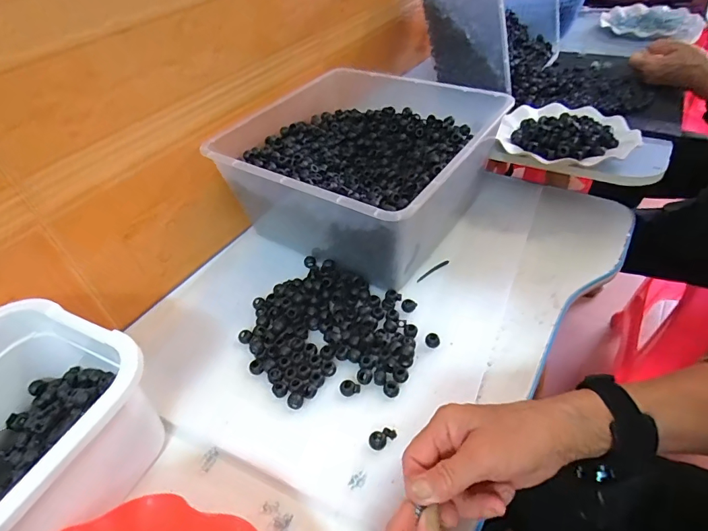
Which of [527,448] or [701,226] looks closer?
[527,448]

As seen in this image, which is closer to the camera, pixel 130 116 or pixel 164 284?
pixel 130 116

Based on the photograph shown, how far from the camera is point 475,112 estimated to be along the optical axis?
1.996ft

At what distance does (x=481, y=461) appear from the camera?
0.290 m

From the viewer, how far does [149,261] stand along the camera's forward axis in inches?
20.45

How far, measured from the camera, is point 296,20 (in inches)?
24.60

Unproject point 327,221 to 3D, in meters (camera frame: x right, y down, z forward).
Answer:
(-0.030, -0.050, 0.478)

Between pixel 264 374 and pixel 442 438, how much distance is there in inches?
7.90

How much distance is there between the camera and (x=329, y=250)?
1.743 feet

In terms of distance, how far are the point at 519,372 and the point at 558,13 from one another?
0.809m

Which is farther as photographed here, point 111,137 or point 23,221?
point 111,137

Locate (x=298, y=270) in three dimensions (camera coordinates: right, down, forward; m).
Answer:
(-0.072, 0.007, 0.549)

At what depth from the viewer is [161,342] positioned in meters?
0.478

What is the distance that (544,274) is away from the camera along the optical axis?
53.1 cm

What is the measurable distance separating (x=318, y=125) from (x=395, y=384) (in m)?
0.416

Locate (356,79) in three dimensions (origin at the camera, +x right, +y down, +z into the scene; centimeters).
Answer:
(0.4, -29.1, 66.3)

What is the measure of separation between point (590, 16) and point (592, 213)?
0.696m

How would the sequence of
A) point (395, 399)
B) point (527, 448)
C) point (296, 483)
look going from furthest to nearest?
1. point (395, 399)
2. point (296, 483)
3. point (527, 448)

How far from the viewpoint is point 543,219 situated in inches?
23.45

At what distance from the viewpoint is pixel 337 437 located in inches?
15.21

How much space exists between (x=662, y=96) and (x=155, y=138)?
76.6cm

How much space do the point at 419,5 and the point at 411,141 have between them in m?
0.374

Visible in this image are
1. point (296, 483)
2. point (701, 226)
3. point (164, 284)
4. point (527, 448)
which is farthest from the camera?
point (701, 226)
